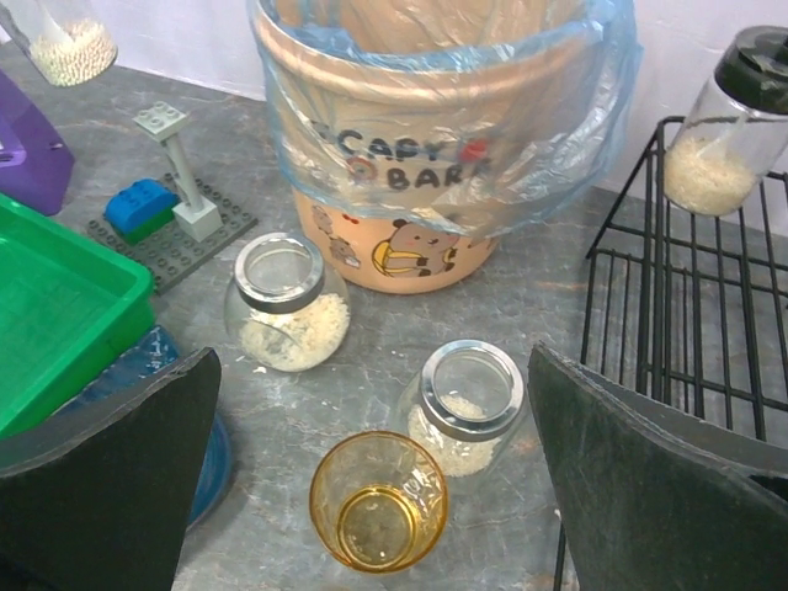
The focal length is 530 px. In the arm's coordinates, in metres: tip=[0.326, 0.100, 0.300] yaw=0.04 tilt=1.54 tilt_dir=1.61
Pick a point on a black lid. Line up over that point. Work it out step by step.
Black lid: pixel (779, 86)
Where the gripper would land: (366, 564)
Gap right in the image ≈ 0.237 m
Gap up in the image ≈ 0.206 m
Image right, in the arm's axes = (cos(yaw), sin(yaw)) = (cos(0.04), sin(0.04)) = (0.999, 0.040)
Image up, in the arm's axes = (-sin(yaw), cos(yaw)) = (-0.040, 0.999)
Move = gap right · image right + gap up · image up = 0.237 · (0.999, 0.040) + 0.206 · (-0.040, 0.999) = (0.229, 0.215) m
Goal = tip + move = (0.326, 0.100) + (0.229, 0.215) = (0.555, 0.315) m
Length of the move = √(0.229² + 0.215²) = 0.314 m
Lined up before the move (within 0.02 m)? 0.314 ≥ 0.02, so no
